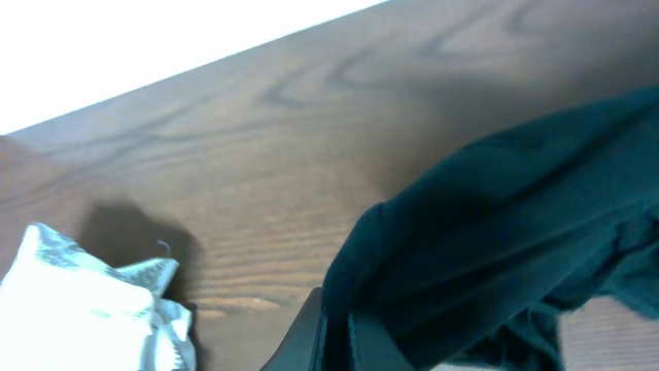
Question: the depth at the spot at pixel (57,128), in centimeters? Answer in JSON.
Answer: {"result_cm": 52.8}

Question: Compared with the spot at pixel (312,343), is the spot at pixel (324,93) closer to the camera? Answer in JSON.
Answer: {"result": false}

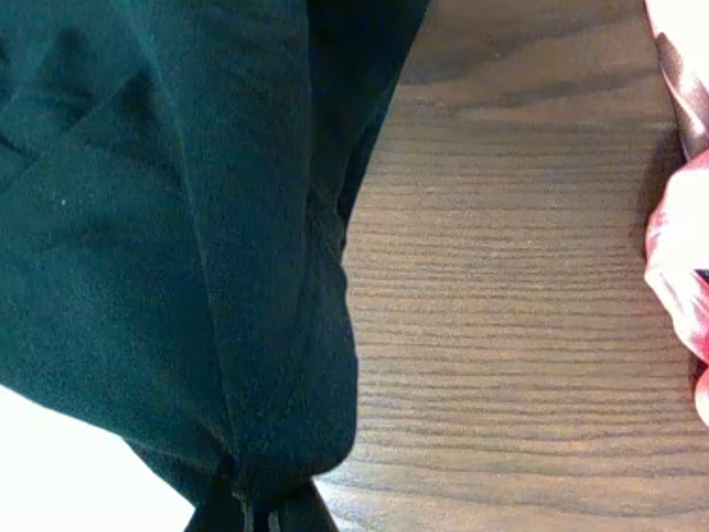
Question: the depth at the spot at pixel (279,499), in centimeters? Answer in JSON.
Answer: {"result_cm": 7.9}

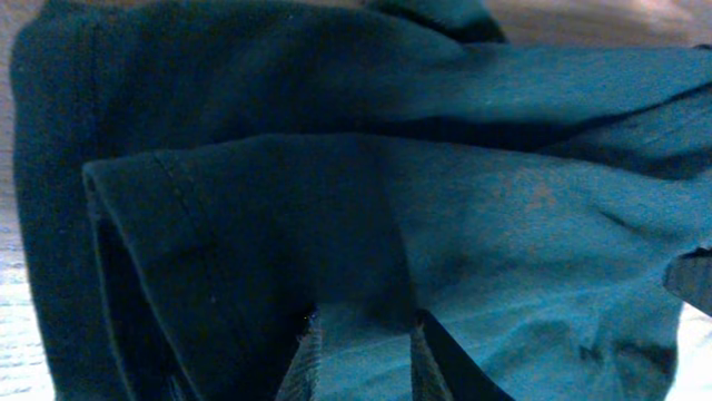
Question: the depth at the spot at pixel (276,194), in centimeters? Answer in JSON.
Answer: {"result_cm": 8.6}

